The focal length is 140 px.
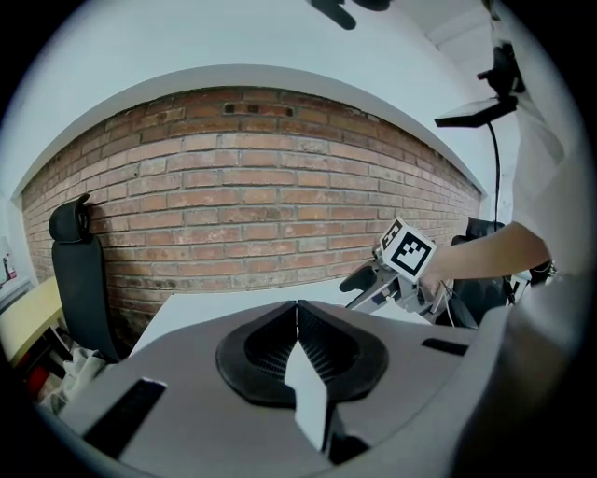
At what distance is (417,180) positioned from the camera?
599 mm

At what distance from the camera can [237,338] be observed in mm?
56

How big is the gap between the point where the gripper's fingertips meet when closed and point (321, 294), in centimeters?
41.2

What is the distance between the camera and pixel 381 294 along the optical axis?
20.0 centimetres

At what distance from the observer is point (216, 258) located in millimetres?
430

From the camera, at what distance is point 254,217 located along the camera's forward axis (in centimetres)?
43.5

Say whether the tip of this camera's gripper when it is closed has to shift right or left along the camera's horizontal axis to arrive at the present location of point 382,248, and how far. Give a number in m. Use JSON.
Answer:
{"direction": "right", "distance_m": 0.137}

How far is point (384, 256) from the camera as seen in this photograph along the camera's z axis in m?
0.192

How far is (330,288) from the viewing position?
1.697 feet

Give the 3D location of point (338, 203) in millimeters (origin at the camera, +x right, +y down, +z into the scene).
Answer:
(150, -122, 502)

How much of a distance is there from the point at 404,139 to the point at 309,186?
589 millimetres

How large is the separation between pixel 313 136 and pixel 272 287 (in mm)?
560

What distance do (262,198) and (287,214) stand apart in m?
0.097

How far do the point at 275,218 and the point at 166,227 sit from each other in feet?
1.211

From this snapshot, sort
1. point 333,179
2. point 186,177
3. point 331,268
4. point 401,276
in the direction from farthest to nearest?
1. point 331,268
2. point 333,179
3. point 186,177
4. point 401,276

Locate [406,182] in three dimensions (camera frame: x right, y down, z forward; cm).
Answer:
(54.3, -27.3, 57.5)

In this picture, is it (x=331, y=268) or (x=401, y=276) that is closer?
(x=401, y=276)

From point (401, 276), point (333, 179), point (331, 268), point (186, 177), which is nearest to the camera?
point (401, 276)

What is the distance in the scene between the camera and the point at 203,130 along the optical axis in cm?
32.2

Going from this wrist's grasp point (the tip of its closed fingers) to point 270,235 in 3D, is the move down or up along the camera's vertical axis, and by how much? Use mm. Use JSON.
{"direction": "up", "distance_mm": 57}

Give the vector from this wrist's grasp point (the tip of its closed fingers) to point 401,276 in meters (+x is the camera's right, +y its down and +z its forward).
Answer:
(0.148, 0.007, 0.069)

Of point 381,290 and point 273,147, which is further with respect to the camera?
point 273,147

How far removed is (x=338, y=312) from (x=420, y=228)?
3.070ft

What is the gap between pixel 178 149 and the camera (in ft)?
1.034

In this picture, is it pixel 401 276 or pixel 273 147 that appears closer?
pixel 401 276

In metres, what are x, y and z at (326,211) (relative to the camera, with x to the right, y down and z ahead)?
(0.106, -0.092, 0.496)

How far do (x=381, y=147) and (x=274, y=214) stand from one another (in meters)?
0.542
